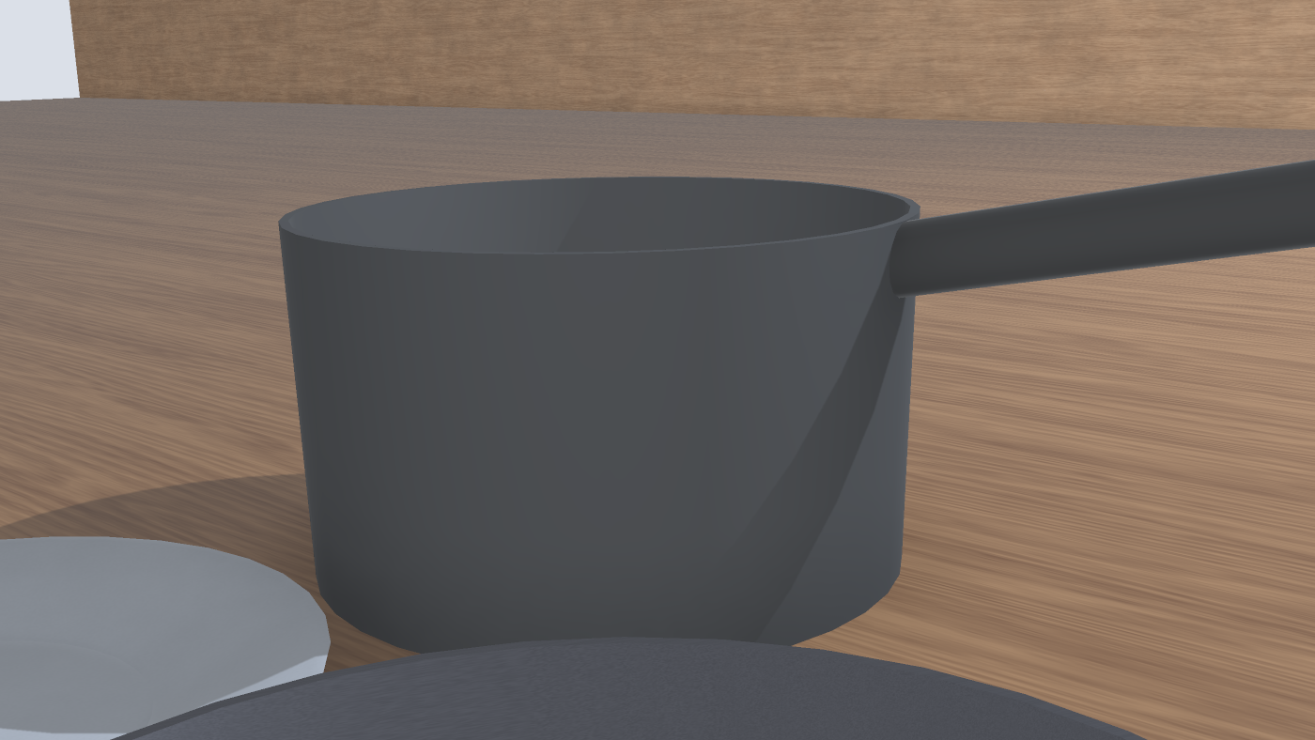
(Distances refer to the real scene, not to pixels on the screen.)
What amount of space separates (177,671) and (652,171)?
1487mm

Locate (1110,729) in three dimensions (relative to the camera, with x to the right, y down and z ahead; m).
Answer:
(0.081, 0.064, 0.251)

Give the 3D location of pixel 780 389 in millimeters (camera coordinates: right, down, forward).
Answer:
(33, 5, 373)

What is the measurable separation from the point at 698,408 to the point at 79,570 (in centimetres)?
20.0

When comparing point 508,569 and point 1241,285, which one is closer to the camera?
point 508,569

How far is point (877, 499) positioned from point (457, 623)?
4.99 inches

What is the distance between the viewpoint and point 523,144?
2330 millimetres

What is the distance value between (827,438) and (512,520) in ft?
0.293

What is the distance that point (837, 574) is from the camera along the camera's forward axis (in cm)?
40.1

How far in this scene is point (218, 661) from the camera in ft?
1.202

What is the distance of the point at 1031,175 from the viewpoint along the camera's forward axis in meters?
1.682

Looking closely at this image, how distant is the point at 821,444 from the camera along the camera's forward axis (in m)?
0.386

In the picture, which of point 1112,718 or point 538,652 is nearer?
point 538,652

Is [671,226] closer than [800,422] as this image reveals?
No

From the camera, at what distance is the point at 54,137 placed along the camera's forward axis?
2.718 metres

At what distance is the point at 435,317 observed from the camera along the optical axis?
1.189 ft

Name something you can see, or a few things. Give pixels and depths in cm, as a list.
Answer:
- pot (658, 388): 36.0 cm

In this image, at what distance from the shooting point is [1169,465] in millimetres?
552
